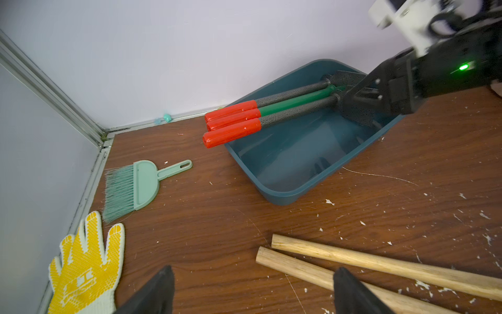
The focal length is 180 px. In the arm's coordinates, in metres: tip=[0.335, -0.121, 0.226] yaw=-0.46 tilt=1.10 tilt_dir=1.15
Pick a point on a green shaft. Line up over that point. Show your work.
Green shaft: at (288, 104)
Where the gripper would land: (261, 295)
Offset right in the image ≈ 0.072 m
Offset up in the image ≈ 0.320 m
Image right, in the arm's axes = (cos(yaw), sin(yaw)) = (cos(-0.46), sin(-0.46)) = (0.896, -0.444)
Image up, in the arm's axes = (-sin(yaw), cos(yaw)) = (0.444, 0.896)
Move = offset right × image right + offset up × image up = 0.072 × (0.896, -0.444) + 0.320 × (0.444, 0.896) = (0.207, 0.255) m
Target = tip + move = (0.335, -0.121) + (0.207, 0.255) = (0.542, 0.134) m
Distance to move = √(0.207² + 0.255²) = 0.328 m
Already lined up (within 0.02 m)? 0.328 ≥ 0.02, so no
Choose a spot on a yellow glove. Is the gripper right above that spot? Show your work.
Yellow glove: at (84, 275)
Where the gripper would land: (261, 295)
Offset right in the image ≈ -0.294 m
Offset up in the image ≈ 0.027 m
Image right, in the arm's axes = (cos(yaw), sin(yaw)) = (cos(-0.46), sin(-0.46)) = (0.896, -0.444)
Image up, in the arm's axes = (-sin(yaw), cos(yaw)) = (0.444, 0.896)
Move = offset right × image right + offset up × image up = -0.294 × (0.896, -0.444) + 0.027 × (0.444, 0.896) = (-0.251, 0.155) m
Target = tip + move = (0.335, -0.121) + (-0.251, 0.155) = (0.084, 0.034) m
Distance to move = √((-0.251)² + 0.155²) = 0.295 m
Lined up (within 0.02 m)? 0.295 ≥ 0.02, so no
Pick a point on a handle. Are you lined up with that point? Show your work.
Handle: at (166, 172)
Where the gripper would land: (261, 295)
Offset right in the image ≈ -0.204 m
Offset up in the image ≈ 0.214 m
Image right, in the arm's axes = (cos(yaw), sin(yaw)) = (cos(-0.46), sin(-0.46)) = (0.896, -0.444)
Image up, in the arm's axes = (-sin(yaw), cos(yaw)) = (0.444, 0.896)
Move = offset right × image right + offset up × image up = -0.204 × (0.896, -0.444) + 0.214 × (0.444, 0.896) = (-0.088, 0.282) m
Target = tip + move = (0.335, -0.121) + (-0.088, 0.282) = (0.247, 0.161) m
Distance to move = √((-0.088)² + 0.282²) = 0.295 m
Lined up (within 0.02 m)? 0.295 ≥ 0.02, so no
